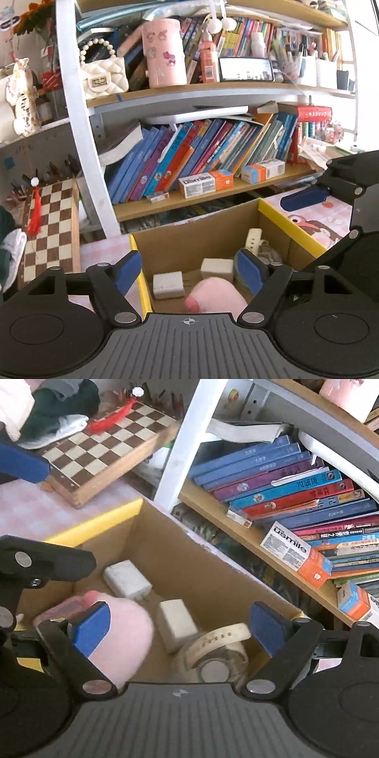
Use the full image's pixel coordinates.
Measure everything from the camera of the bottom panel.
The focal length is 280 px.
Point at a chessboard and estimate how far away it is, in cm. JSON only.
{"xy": [109, 440], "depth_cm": 49.2}
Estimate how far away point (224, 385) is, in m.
0.416
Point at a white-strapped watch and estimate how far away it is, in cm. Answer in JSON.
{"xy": [217, 646], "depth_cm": 25.2}
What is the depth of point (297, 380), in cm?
39.6
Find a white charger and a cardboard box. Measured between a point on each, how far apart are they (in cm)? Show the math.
White charger: at (127, 579), depth ≈ 35.0 cm
Cardboard box: at (214, 575), depth ≈ 31.8 cm
Gap across the image ≈ 10.7 cm
Depth gap = 35.0 − 31.8 = 3.2 cm
Distance = √(gap across the image² + depth gap²) = √(10.7² + 3.2²) = 11.2 cm
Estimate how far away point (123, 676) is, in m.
0.234
